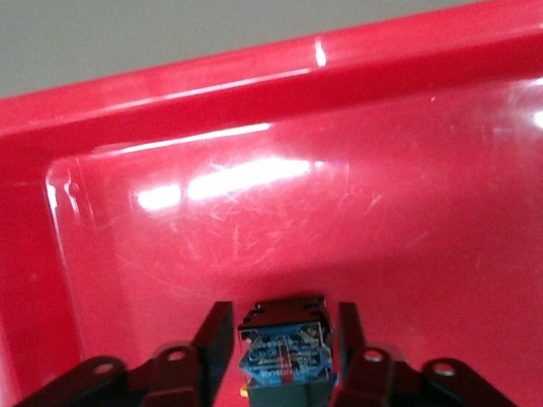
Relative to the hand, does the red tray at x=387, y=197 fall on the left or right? Right.
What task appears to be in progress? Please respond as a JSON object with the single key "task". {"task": "picking up or placing a small component in a tray"}
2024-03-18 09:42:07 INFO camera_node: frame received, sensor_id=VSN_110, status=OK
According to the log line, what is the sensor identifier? VSN_110
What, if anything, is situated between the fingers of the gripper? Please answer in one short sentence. A small block-shaped component with a dark top and a see-through bluish middle is between the fingers.
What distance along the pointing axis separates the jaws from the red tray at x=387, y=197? About 0.007 m.
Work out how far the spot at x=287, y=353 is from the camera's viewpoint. About 0.149 m.
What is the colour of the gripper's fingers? Black
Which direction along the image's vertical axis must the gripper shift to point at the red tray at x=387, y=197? Up.
